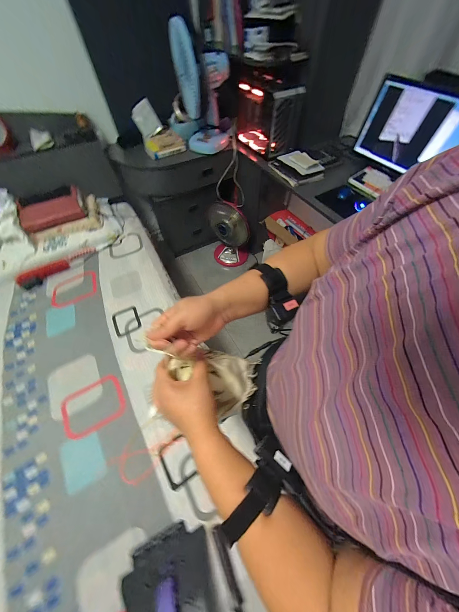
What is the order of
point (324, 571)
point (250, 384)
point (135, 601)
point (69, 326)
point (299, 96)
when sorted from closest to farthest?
point (324, 571)
point (250, 384)
point (135, 601)
point (69, 326)
point (299, 96)

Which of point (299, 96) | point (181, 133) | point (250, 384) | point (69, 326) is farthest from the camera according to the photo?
point (181, 133)

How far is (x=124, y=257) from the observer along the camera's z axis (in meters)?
1.24

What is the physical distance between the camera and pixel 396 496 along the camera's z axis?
135 mm

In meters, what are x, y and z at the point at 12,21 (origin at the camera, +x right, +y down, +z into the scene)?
(-0.917, -1.200, 0.928)

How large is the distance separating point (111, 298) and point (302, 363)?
3.522 ft

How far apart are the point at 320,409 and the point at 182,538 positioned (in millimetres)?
700

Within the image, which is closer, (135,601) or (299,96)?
(135,601)

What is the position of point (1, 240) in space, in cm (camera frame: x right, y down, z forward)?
(-119.0, -34.2, 114.9)

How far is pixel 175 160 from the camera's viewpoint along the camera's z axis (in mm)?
1362

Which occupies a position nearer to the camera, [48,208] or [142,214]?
[48,208]

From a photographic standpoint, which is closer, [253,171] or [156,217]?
[253,171]

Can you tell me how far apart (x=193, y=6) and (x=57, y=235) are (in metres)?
1.71

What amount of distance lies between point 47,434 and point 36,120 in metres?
1.69

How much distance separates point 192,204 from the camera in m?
1.71

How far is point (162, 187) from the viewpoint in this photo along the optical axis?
60.84 inches

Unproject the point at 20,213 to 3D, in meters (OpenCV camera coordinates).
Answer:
(-1.166, -0.517, 1.229)

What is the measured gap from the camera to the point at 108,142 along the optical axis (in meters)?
1.48

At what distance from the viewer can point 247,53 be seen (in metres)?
1.06

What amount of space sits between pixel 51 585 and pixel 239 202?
6.738 ft

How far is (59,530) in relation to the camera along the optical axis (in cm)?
63.2

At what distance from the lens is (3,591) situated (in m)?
0.57

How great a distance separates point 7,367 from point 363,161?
193.9cm
